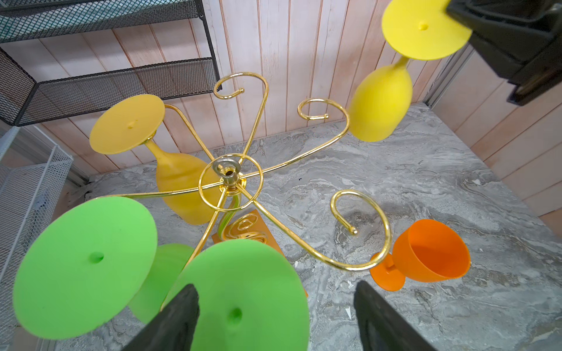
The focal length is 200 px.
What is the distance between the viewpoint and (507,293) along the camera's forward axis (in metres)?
0.41

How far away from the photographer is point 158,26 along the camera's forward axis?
0.37 m

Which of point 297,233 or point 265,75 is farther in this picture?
point 265,75

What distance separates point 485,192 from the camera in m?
0.52

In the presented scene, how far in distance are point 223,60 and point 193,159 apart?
29.6 cm

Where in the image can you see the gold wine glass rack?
(229, 176)

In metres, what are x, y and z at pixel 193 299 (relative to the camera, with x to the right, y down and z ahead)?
(-0.038, 0.051, 0.089)

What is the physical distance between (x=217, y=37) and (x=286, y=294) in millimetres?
473

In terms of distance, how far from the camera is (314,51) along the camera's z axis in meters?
0.50

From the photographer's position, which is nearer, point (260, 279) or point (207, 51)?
point (260, 279)

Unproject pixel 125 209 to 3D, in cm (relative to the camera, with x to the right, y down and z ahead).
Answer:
(-10.1, 1.9, 13.2)

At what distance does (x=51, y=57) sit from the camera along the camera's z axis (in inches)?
13.68

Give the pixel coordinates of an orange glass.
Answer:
(431, 252)

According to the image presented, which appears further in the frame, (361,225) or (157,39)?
(361,225)

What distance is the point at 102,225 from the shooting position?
0.13 metres

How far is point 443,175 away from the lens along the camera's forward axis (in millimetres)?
552

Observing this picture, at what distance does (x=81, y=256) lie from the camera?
0.389 feet

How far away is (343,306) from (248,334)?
372mm

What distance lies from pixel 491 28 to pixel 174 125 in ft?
1.90
